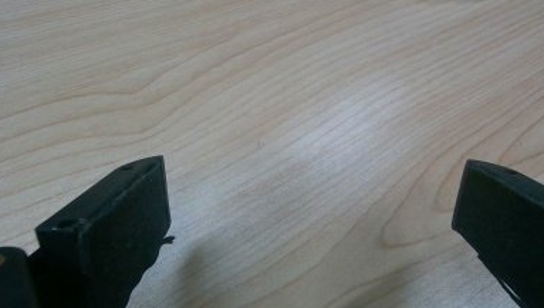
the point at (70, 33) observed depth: 172 mm.
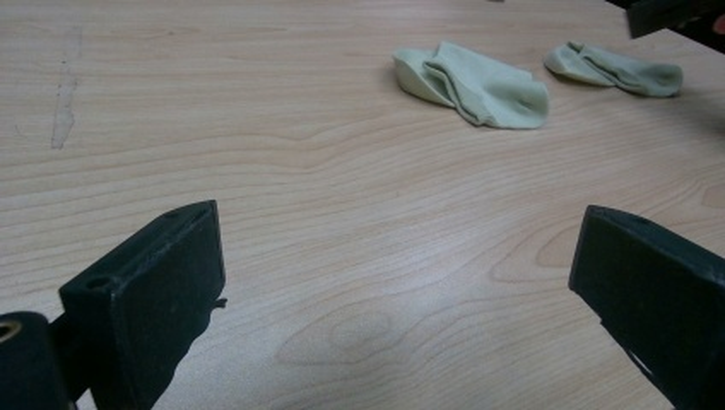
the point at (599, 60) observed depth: 369 mm.
